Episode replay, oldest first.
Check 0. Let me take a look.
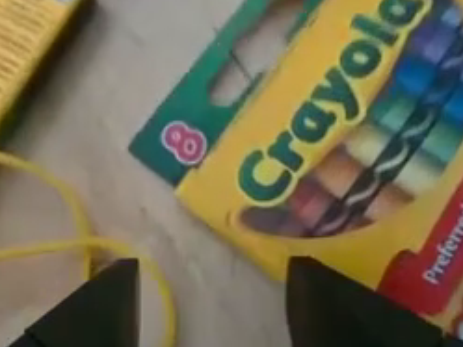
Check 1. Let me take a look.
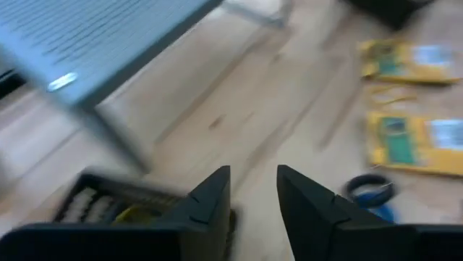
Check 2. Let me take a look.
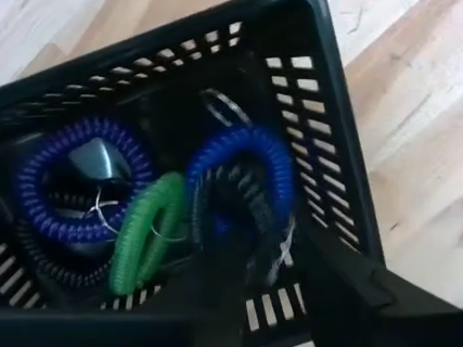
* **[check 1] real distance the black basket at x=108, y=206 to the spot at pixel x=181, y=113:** 5.4 inches
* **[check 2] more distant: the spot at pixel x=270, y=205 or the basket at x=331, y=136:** The spot at pixel x=270, y=205
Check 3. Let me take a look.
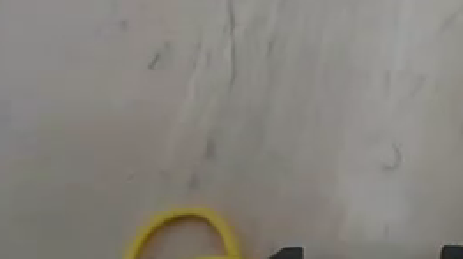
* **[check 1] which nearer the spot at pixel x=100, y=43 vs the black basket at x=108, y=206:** The spot at pixel x=100, y=43
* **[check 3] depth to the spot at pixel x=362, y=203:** 4.4 inches
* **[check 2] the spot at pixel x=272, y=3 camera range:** 3.3 inches
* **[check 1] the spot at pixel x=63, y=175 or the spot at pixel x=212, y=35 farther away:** The spot at pixel x=212, y=35
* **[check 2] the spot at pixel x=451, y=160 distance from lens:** 6.4 inches
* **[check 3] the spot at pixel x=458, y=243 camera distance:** 4.3 inches
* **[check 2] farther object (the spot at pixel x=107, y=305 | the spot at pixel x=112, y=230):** The spot at pixel x=107, y=305
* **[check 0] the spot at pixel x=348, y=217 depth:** 4.4 inches
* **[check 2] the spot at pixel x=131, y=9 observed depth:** 5.2 inches
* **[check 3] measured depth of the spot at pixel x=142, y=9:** 4.8 inches
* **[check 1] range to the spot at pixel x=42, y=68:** 6.6 inches
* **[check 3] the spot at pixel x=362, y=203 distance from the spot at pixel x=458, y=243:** 0.8 inches
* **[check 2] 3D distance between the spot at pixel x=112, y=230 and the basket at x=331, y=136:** 3.6 inches
